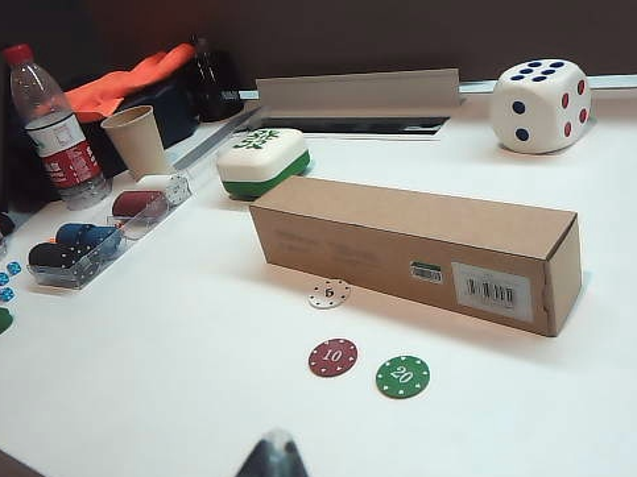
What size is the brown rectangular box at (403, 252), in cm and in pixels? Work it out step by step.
True span ~ 29.0 cm
Edges: (259, 234), (581, 276)
Span in the image = sqrt((581 - 259)**2 + (276 - 234)**2) = 325 px
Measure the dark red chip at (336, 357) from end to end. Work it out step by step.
True span ~ 3.8 cm
Edges: (309, 357), (356, 357)
Span in the image = 356 - 309 = 47 px
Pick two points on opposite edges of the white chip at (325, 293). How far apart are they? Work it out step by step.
True span ~ 3.7 cm
Edges: (310, 293), (350, 293)
Span in the image = 350 - 310 = 40 px
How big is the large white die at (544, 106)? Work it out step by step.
True span ~ 10.5 cm
Edges: (491, 106), (590, 106)
Span in the image = 590 - 491 = 99 px
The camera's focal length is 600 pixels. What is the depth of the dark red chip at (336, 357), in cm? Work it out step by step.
Depth = focal length * true span / span in the image = 600 * 3.8 / 47 = 48.5 cm
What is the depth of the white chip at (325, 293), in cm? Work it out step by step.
Depth = focal length * true span / span in the image = 600 * 3.7 / 40 = 55.5 cm
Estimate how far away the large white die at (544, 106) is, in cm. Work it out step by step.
Depth = focal length * true span / span in the image = 600 * 10.5 / 99 = 63.6 cm
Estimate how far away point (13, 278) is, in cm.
71.2
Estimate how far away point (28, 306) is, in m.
0.647
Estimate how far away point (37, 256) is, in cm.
66.8
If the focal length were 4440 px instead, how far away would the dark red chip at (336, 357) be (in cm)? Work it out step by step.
Depth = focal length * true span / span in the image = 4440 * 3.8 / 47 = 359.0 cm
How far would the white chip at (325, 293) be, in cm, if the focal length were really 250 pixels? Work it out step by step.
Depth = focal length * true span / span in the image = 250 * 3.7 / 40 = 23.1 cm
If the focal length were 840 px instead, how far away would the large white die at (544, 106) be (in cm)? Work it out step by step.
Depth = focal length * true span / span in the image = 840 * 10.5 / 99 = 89.1 cm
